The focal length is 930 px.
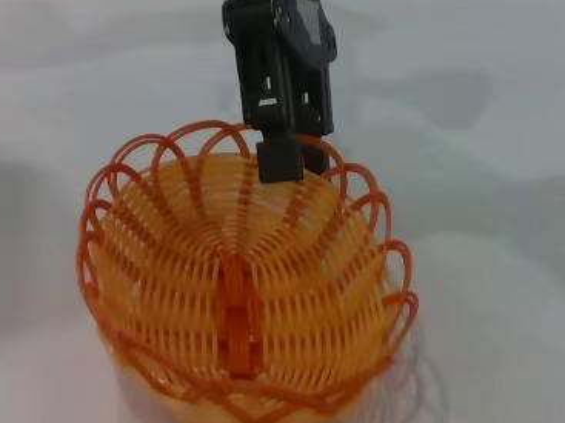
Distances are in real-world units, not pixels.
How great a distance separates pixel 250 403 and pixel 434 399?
8.9cm

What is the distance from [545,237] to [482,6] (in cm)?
34.4

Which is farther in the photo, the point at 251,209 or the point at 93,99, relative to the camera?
the point at 93,99

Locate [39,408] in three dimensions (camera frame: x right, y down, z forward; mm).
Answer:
(-87, 71, 341)

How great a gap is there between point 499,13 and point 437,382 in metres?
0.453

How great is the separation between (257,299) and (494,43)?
0.365 m

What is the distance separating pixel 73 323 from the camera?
38.2 cm

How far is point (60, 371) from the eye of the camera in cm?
35.8

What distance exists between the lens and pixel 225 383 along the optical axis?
29.3 cm

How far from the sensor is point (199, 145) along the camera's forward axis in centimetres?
51.2

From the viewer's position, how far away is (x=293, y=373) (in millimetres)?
358

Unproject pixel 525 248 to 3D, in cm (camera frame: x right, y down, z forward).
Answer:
(11.7, 1.8, 45.0)

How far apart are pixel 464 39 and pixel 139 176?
0.353 meters

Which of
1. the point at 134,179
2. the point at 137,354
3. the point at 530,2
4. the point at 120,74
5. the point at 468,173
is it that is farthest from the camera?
the point at 530,2

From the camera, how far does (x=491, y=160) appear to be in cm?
52.5

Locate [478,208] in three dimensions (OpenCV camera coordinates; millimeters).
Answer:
(100, -2, 480)

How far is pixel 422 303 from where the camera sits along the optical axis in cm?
40.8

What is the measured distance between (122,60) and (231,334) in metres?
0.294

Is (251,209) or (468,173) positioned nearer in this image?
(251,209)

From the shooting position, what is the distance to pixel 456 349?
1.257 ft

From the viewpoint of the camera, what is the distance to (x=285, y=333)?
377 millimetres

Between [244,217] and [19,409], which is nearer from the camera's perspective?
[19,409]

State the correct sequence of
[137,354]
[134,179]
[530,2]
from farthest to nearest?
[530,2] > [134,179] > [137,354]
